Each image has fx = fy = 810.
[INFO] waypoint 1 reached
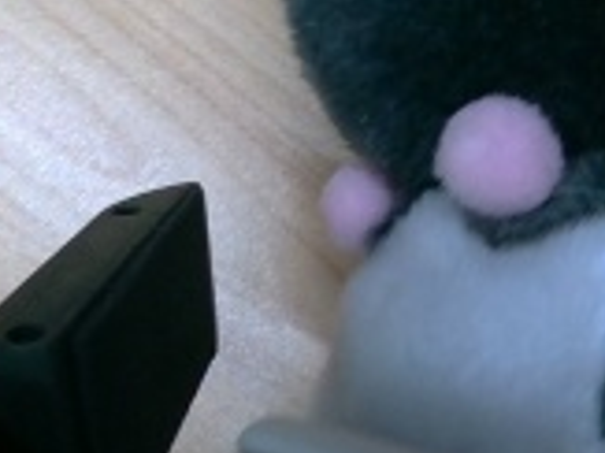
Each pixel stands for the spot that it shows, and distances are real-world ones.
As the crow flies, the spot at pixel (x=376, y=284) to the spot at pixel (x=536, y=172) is 1.7 centimetres.
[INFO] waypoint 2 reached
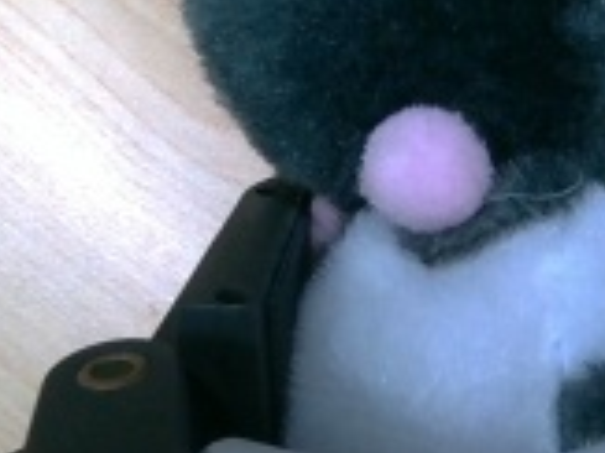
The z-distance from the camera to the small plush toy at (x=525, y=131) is 7.2 centimetres.
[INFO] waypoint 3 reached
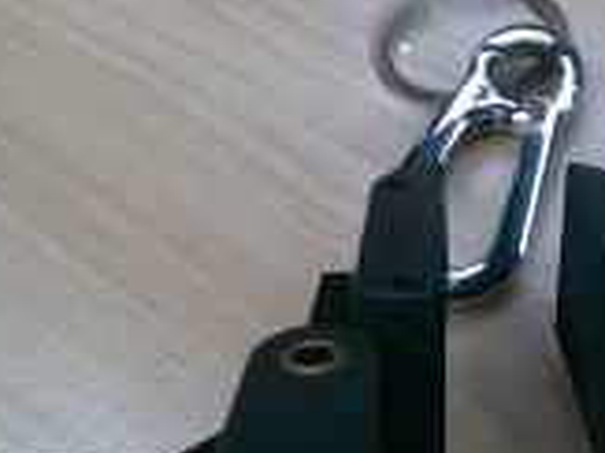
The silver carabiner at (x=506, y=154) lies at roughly 12.1 centimetres from the camera.
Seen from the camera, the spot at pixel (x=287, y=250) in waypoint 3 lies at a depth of 13.1 centimetres.
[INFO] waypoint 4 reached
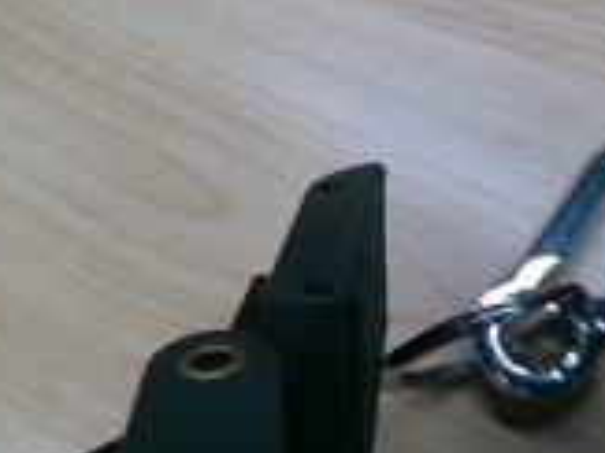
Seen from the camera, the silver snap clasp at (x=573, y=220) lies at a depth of 12.2 centimetres.
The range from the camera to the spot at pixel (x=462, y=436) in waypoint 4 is 11.4 centimetres.
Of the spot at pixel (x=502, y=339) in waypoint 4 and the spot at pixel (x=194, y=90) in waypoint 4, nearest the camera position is the spot at pixel (x=502, y=339) in waypoint 4.
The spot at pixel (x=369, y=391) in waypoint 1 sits 6.7 centimetres from the camera.
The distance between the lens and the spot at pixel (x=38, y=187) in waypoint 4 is 15.1 centimetres.
